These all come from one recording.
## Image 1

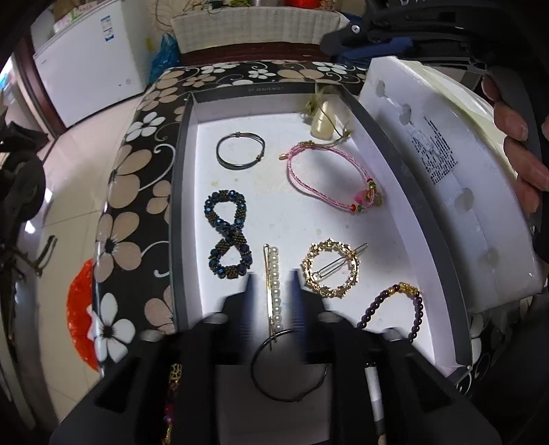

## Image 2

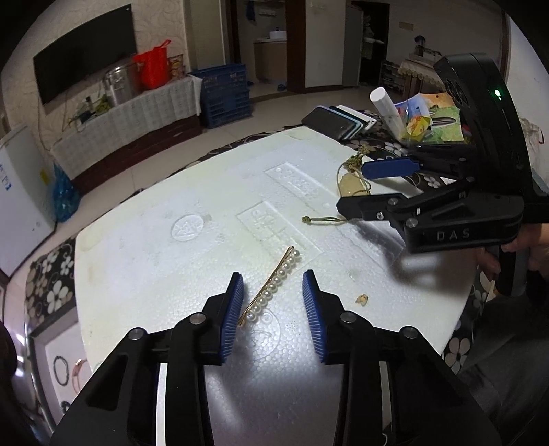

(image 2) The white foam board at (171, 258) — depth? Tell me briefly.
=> Depth: 14.1 cm.
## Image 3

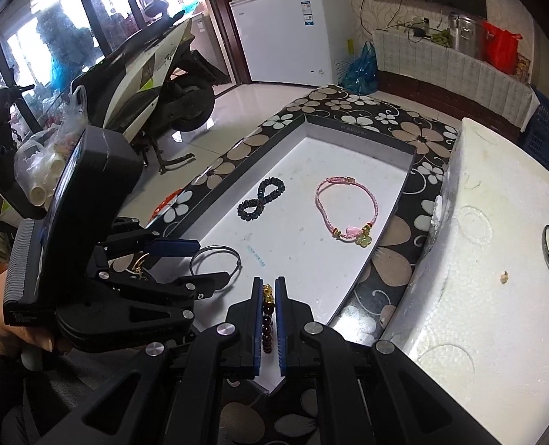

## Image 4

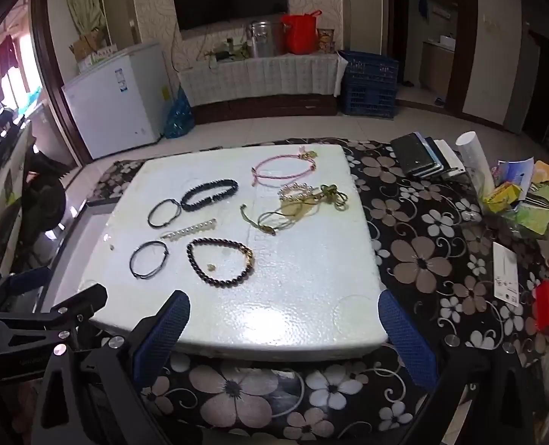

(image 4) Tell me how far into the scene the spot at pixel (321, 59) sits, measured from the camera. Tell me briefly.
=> About 124.5 cm from the camera.
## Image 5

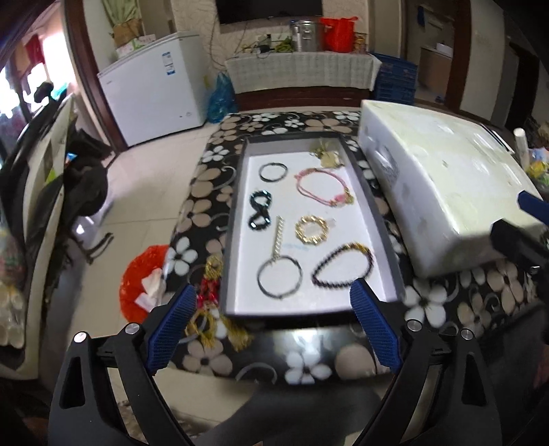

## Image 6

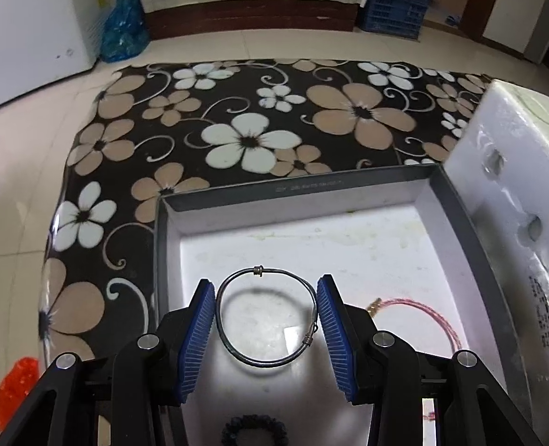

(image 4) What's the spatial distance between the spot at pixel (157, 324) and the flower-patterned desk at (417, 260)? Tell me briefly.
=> It comes to 33.3 cm.
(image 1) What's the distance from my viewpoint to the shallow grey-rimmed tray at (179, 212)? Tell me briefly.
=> Around 12.0 cm.
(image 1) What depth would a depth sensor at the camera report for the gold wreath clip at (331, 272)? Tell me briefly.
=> Its depth is about 13.3 cm.
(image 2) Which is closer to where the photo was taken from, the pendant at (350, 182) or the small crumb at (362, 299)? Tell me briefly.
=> The closer one is the small crumb.
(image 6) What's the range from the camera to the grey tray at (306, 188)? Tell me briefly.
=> Around 15.3 cm.
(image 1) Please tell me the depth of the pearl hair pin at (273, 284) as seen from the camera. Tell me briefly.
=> Approximately 13.1 cm.
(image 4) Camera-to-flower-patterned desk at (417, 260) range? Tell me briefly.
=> Maybe 29.1 cm.
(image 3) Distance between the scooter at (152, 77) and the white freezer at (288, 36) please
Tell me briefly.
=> approx 101.3 cm
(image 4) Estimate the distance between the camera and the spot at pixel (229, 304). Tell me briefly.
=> 18.5 cm, roughly.
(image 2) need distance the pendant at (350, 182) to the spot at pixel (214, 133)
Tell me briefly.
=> The distance is about 157.2 cm.
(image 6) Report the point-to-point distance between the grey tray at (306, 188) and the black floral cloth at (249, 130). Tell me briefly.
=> approx 9.4 cm
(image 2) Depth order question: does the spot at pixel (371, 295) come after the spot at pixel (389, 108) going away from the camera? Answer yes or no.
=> no
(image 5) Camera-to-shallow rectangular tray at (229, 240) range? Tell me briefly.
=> Roughly 21.9 cm from the viewpoint.
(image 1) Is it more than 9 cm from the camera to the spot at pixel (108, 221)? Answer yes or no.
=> yes
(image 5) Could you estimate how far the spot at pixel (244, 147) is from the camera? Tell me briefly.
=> I'd say 33.3 cm.
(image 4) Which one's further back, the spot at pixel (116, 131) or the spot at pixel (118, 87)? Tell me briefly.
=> The farther one is the spot at pixel (116, 131).
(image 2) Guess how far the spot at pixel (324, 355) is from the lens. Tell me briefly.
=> It's 6.3 cm away.
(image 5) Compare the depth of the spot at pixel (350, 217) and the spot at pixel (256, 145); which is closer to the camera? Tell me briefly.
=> Should be the spot at pixel (350, 217).
